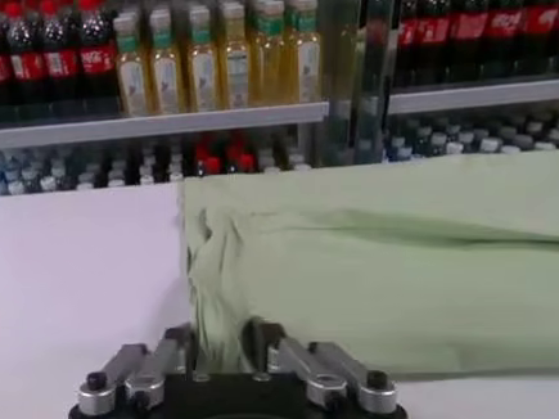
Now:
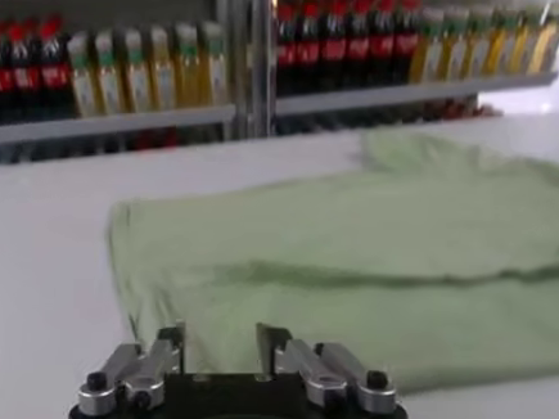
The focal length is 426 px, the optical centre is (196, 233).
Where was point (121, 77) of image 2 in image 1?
[181, 64]
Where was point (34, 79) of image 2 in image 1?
[70, 65]
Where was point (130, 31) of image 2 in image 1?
[195, 3]
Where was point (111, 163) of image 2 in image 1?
[181, 200]
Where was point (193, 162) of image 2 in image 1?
[327, 204]
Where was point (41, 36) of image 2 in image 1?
[81, 12]
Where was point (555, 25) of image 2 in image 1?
out of view
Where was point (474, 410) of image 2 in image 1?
out of view
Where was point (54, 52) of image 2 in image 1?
[97, 31]
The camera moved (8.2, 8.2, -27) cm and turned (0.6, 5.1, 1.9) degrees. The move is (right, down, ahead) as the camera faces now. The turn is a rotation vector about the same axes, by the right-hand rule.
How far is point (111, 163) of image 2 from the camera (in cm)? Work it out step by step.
Match in image 1: (181, 200)
Lens distortion: small
With the camera's turn undone = (181, 200) rotated by (-0.6, -5.1, -1.9) degrees = (142, 205)
Shift in y = 205 - 163 = 42 px
Pixels from centre = 205 - 233 = -28 px
Depth = (focal length * move down - pixels from centre * move ahead) / shift = (426 * 8.2 - (-28) * (-27)) / 42 = (3493.2 - 756) / 42 = 2737.2 / 42 = 65.2 cm
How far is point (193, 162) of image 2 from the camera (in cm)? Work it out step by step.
Match in image 1: (327, 204)
Lens distortion: small
With the camera's turn undone = (327, 204) rotated by (-0.6, -5.1, -1.9) degrees = (286, 205)
Shift in x = 286 - 193 = 93 px
Pixels from centre = 286 - 196 = 90 px
Depth = (focal length * move right - pixels from centre * move ahead) / shift = (426 * 8.2 - 90 * (-27)) / 93 = (3493.2 - (-2430)) / 93 = 5923.2 / 93 = 63.7 cm
